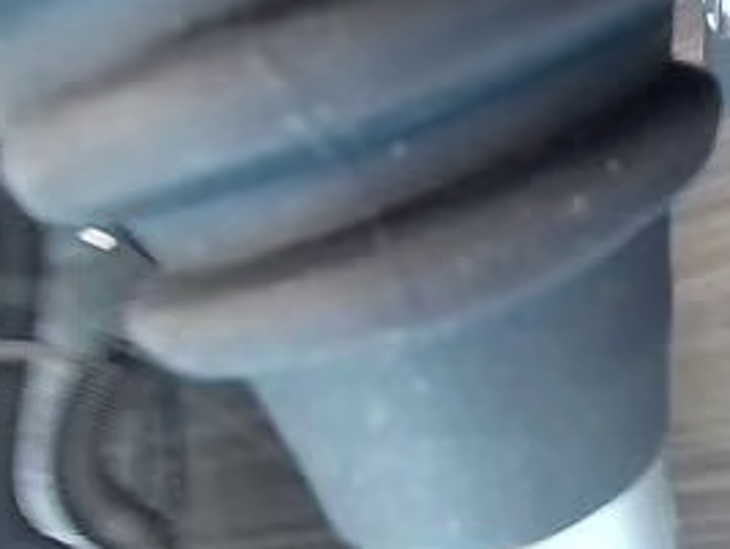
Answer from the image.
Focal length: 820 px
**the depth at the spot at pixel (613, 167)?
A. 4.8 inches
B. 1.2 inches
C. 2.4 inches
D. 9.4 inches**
C

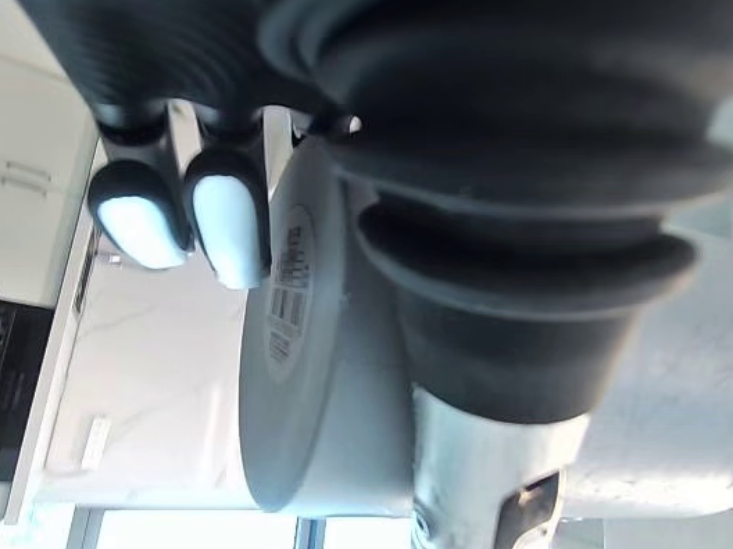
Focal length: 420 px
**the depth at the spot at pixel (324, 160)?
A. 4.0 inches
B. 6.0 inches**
A

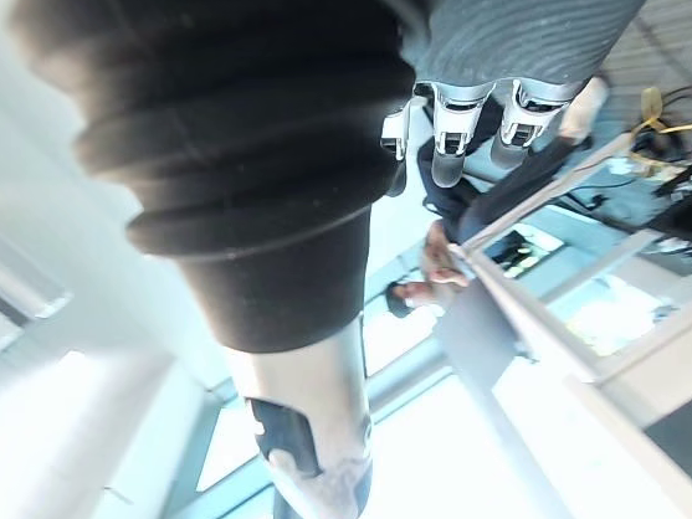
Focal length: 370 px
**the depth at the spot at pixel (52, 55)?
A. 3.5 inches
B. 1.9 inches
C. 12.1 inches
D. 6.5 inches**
B

